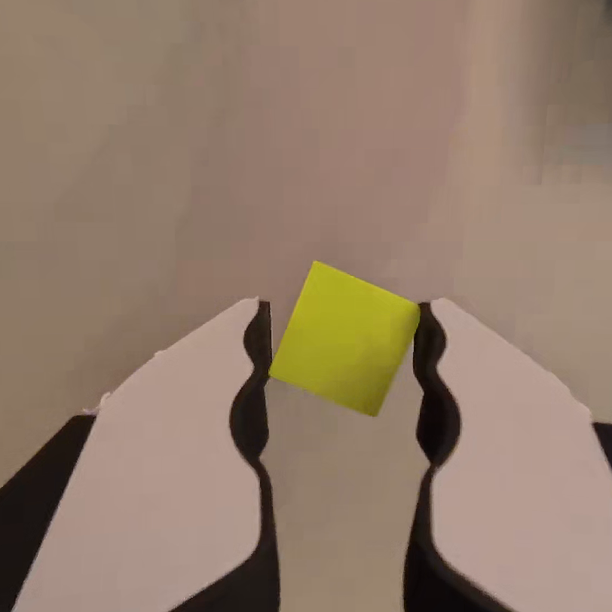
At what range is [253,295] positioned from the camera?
256 millimetres

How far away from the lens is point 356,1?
26.2 centimetres

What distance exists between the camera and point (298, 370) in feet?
0.41

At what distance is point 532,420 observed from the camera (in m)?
0.09

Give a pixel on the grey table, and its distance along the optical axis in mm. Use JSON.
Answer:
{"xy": [11, 102], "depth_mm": 250}

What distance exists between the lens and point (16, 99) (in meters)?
0.25

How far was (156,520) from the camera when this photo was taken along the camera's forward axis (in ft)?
0.24

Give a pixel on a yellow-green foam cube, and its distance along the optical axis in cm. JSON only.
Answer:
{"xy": [344, 338], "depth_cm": 12.3}

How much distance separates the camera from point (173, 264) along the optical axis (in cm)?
25.4

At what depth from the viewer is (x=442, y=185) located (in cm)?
26.3
